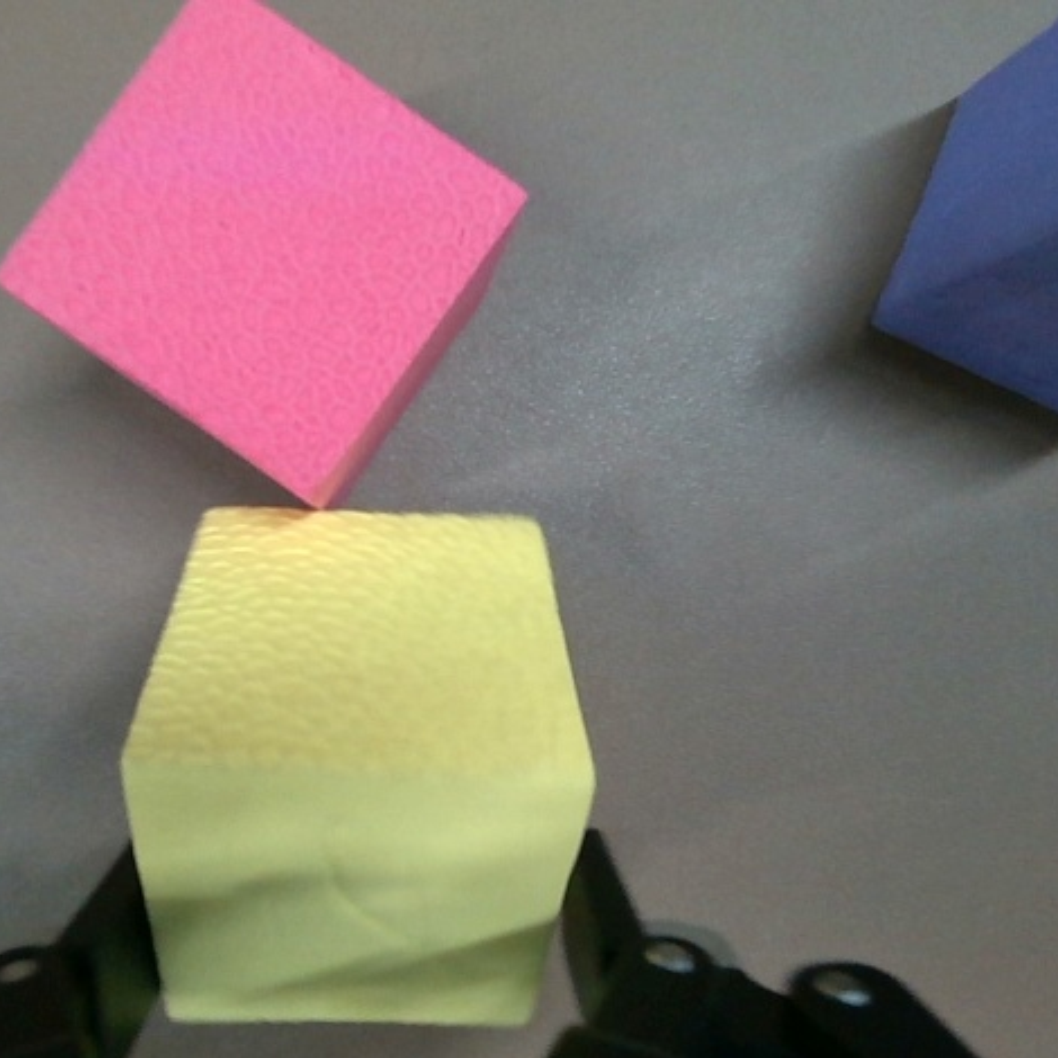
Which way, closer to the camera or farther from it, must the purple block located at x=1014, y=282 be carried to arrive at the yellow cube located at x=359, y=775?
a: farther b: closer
b: closer
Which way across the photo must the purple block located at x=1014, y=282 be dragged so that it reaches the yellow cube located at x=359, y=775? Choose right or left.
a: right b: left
b: left
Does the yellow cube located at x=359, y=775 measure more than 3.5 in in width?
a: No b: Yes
a: No
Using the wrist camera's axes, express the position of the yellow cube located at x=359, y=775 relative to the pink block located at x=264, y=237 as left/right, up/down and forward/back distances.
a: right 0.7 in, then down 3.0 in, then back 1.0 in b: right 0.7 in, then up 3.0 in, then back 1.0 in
a: right 0.7 in, then down 3.0 in, then back 1.0 in
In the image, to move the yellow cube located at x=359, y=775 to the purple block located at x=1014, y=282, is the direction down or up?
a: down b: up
b: up
